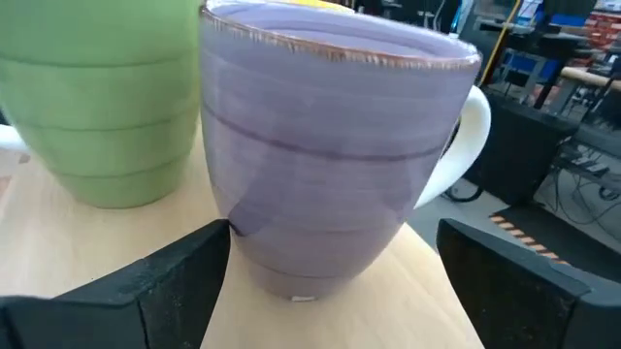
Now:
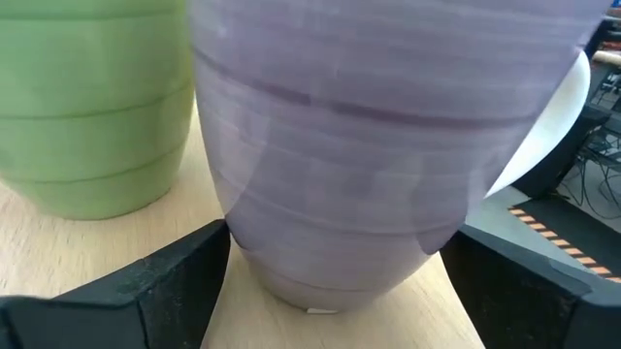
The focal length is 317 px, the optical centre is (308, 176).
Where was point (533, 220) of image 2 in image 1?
[512, 226]
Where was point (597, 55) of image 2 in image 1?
[565, 71]
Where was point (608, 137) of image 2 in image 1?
[580, 147]
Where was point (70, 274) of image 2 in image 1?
[103, 250]
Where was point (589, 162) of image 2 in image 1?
[562, 171]
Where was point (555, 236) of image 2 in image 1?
[533, 241]
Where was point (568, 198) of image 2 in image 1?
[543, 205]
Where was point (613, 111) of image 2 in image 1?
[582, 122]
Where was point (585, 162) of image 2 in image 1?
[558, 171]
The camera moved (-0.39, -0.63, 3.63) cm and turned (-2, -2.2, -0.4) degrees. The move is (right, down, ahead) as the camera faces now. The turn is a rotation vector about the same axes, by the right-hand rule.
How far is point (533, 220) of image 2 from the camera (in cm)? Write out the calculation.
Same point in image 1: (512, 226)
Lens distortion: small
With the camera's turn undone = (512, 226) rotated by (2, 2.2, 0.4) degrees = (528, 217)
Parallax in x = 528 − 533 = -5 px, too small to triangulate
Depth by eye ≈ 176.0 cm
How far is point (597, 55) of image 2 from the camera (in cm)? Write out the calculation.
Same point in image 1: (565, 71)
Lens distortion: small
With the camera's turn undone = (565, 71) rotated by (2, 2.2, 0.4) degrees = (590, 57)
Parallax in x = 590 − 597 = -7 px, too small to triangulate
Depth by eye ≈ 182.4 cm
